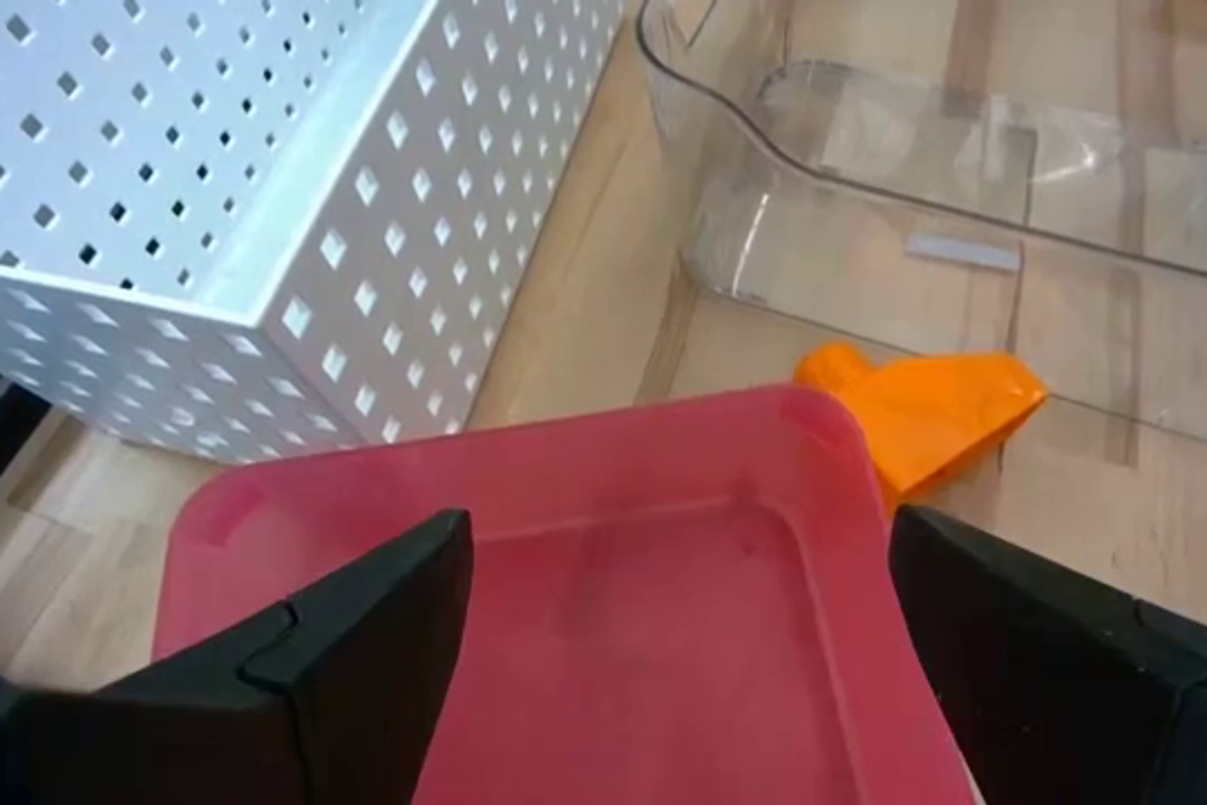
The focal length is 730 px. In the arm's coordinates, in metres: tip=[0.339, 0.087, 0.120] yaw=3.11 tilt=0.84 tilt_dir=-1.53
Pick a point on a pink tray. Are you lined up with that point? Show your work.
Pink tray: at (687, 671)
Spot straight below the gripper: (690, 668)
Error right in the image ≈ -0.001 m
Error up in the image ≈ -0.001 m
Image right, in the arm's axes = (cos(yaw), sin(yaw)) = (cos(3.11), sin(3.11)) = (-1.000, 0.032)
Image up, in the arm's axes = (-sin(yaw), cos(yaw)) = (-0.032, -1.000)
Move = error right × image right + error up × image up = -0.001 × (-1.000, 0.032) + (-0.001) × (-0.032, -1.000) = (0.001, 0.001) m
New position = tip + move = (0.339, 0.087) + (0.001, 0.001) = (0.340, 0.088) m
Distance to move = √(0.001² + 0.001²) = 0.001 m
Lined up (within 0.02 m)? 0.001 < 0.02, so yes
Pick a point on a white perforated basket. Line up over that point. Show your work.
White perforated basket: at (229, 186)
Spot straight below the gripper: (690, 668)
Error right in the image ≈ -0.194 m
Error up in the image ≈ 0.201 m
Image right, in the arm's axes = (cos(yaw), sin(yaw)) = (cos(3.11), sin(3.11)) = (-1.000, 0.032)
Image up, in the arm's axes = (-sin(yaw), cos(yaw)) = (-0.032, -1.000)
Move = error right × image right + error up × image up = -0.194 × (-1.000, 0.032) + 0.201 × (-0.032, -1.000) = (0.188, -0.207) m
New position = tip + move = (0.339, 0.087) + (0.188, -0.207) = (0.527, -0.120) m
Distance to move = √(0.188² + (-0.207)²) = 0.280 m
Lined up before moving (within 0.02 m)? 0.280 ≥ 0.02, so no
